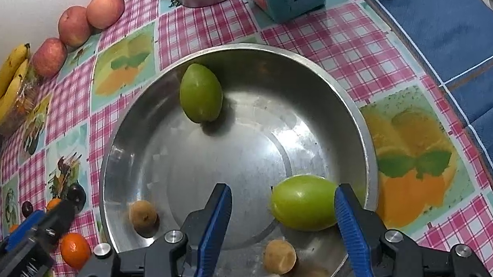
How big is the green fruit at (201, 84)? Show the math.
Actual size: about 5.1 cm
Opposite edges: (201, 64), (201, 122)
Size in pixels = 122 - 64 = 58 px
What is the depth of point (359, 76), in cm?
22.2
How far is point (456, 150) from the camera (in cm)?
17.8
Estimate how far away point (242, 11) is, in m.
0.283
